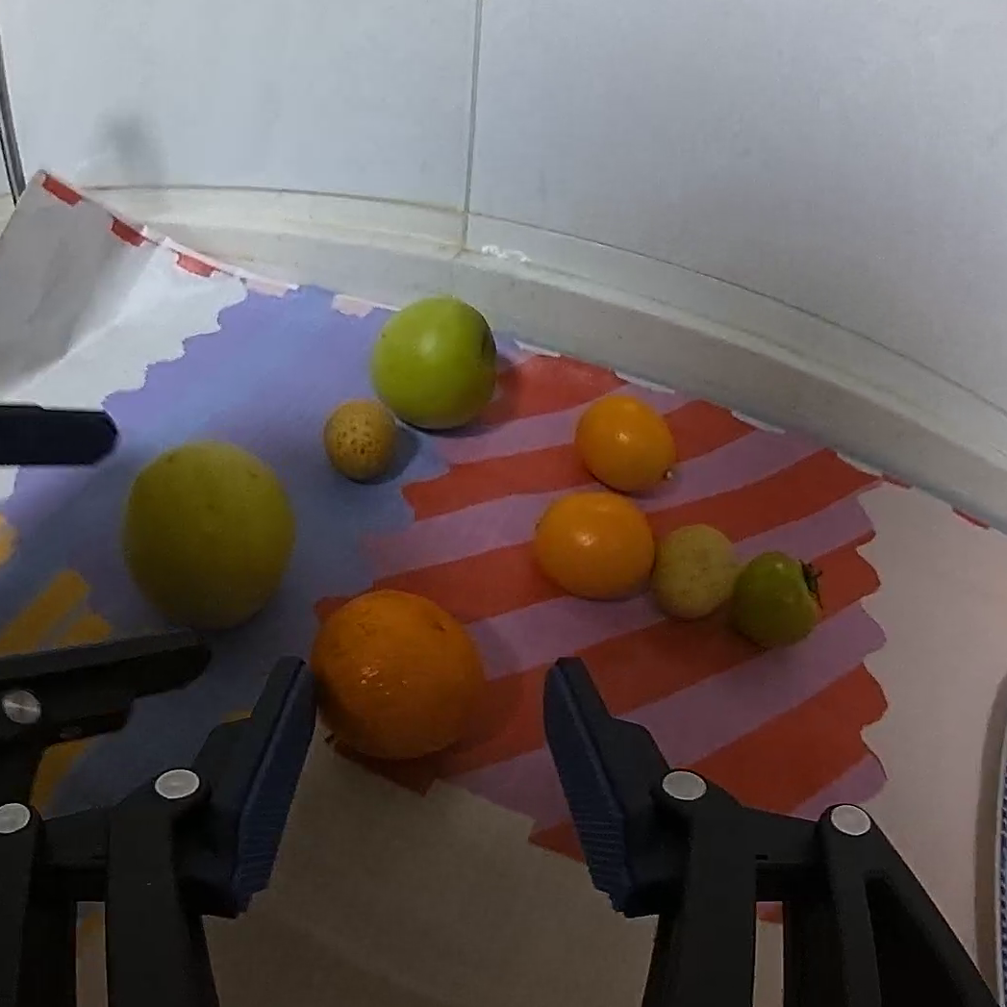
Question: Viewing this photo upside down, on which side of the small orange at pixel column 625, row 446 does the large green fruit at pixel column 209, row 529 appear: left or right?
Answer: Right.

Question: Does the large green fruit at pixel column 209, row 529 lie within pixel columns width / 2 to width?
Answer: No.

